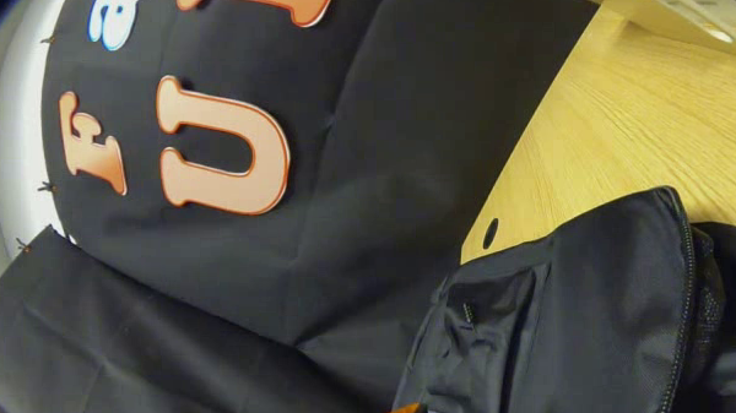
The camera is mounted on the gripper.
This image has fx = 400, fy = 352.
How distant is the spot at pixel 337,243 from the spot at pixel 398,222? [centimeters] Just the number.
14.1
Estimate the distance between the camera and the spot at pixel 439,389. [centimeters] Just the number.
33.5
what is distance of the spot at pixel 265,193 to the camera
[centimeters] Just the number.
77.7
